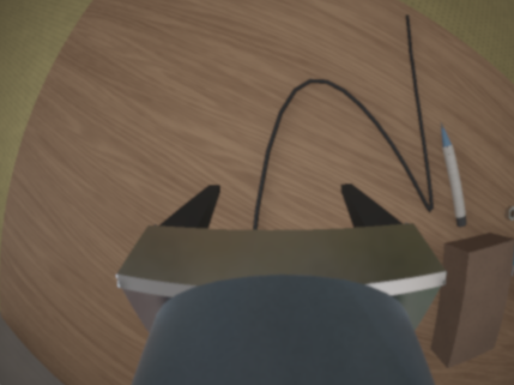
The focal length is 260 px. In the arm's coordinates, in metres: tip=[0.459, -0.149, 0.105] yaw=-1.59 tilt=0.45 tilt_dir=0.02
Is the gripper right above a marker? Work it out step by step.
Marker: at (453, 179)
Where the gripper would land: (282, 183)
Error right in the image ≈ 0.178 m
Error up in the image ≈ 0.000 m
Image right, in the arm's axes = (cos(yaw), sin(yaw)) = (cos(-1.59), sin(-1.59)) = (-0.019, -1.000)
Image up, in the arm's axes = (-sin(yaw), cos(yaw)) = (1.000, -0.019)
Move = error right × image right + error up × image up = 0.178 × (-0.019, -1.000) + 0.000 × (1.000, -0.019) = (-0.003, -0.178) m
Target = tip + move = (0.459, -0.149) + (-0.003, -0.178) = (0.456, -0.327) m
Distance to move = √((-0.003)² + (-0.178)²) = 0.178 m
Lined up (within 0.02 m)? 0.178 ≥ 0.02, so no
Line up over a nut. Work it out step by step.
Nut: at (511, 212)
Where the gripper would land: (282, 183)
Error right in the image ≈ 0.289 m
Error up in the image ≈ -0.046 m
Image right, in the arm's axes = (cos(yaw), sin(yaw)) = (cos(-1.59), sin(-1.59)) = (-0.019, -1.000)
Image up, in the arm's axes = (-sin(yaw), cos(yaw)) = (1.000, -0.019)
Move = error right × image right + error up × image up = 0.289 × (-0.019, -1.000) + (-0.046) × (1.000, -0.019) = (-0.051, -0.288) m
Target = tip + move = (0.459, -0.149) + (-0.051, -0.288) = (0.408, -0.437) m
Distance to move = √((-0.051)² + (-0.288)²) = 0.292 m
Lined up to begin with (within 0.02 m)? 0.292 ≥ 0.02, so no
